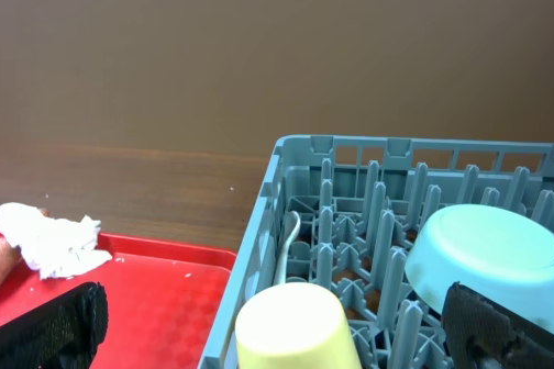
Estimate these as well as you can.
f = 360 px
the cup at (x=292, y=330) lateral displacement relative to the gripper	0.9 centimetres right
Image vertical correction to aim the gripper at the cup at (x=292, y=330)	down
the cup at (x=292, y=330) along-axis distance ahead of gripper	5.1 centimetres
